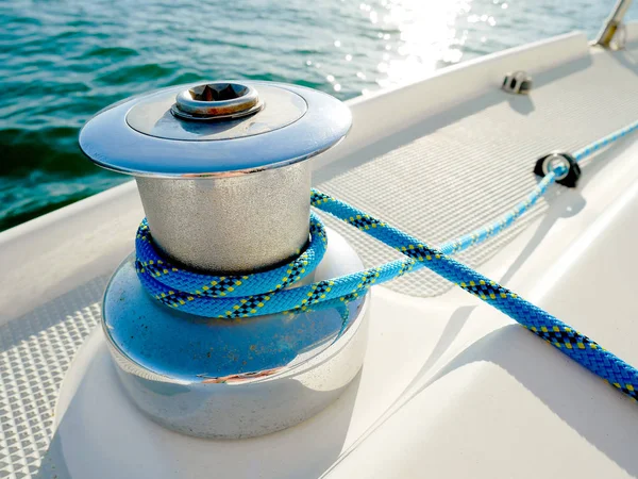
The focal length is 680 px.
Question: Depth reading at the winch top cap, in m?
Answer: The z-distance from the camera to the winch top cap is 0.259 m.

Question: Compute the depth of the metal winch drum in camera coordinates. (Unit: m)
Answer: By my estimate, the metal winch drum is 0.275 m from the camera.

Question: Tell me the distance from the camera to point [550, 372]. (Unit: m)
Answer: The distance between the lens and point [550, 372] is 0.269 m.

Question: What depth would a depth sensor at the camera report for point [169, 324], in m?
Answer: The picture puts point [169, 324] at a depth of 0.294 m.

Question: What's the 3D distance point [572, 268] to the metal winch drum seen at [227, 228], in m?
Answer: Straight-line distance, point [572, 268] to the metal winch drum seen at [227, 228]: 0.161 m.

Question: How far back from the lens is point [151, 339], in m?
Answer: Point [151, 339] has a depth from the camera of 0.293 m.

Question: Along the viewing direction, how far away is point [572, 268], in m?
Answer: From the viewpoint of this photo, point [572, 268] is 0.314 m away.

